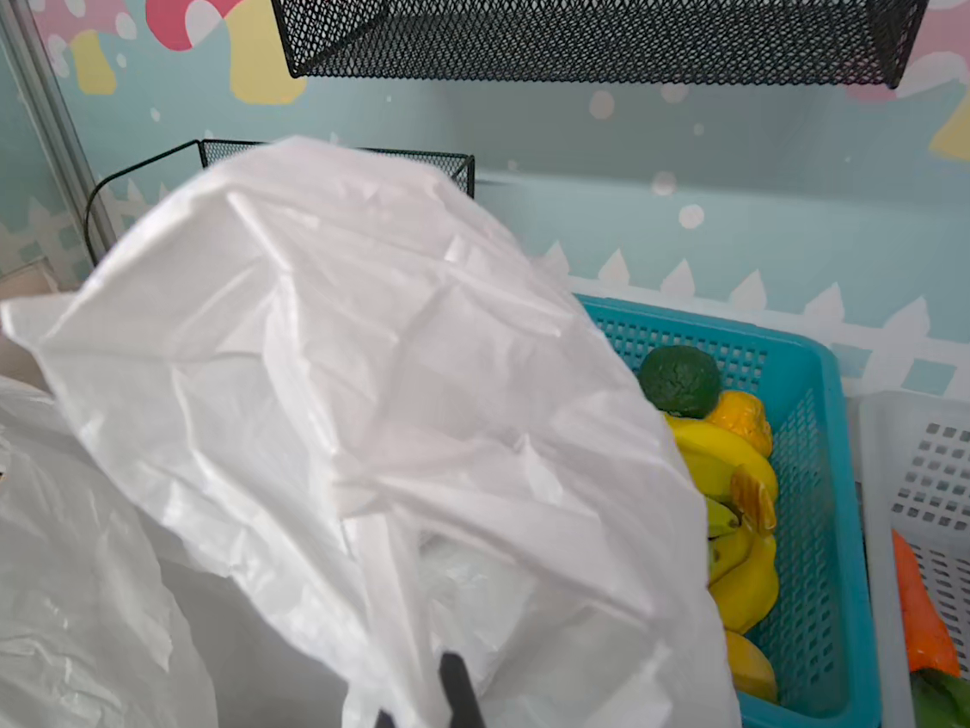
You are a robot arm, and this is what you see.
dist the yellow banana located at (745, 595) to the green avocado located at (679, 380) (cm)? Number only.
17.3
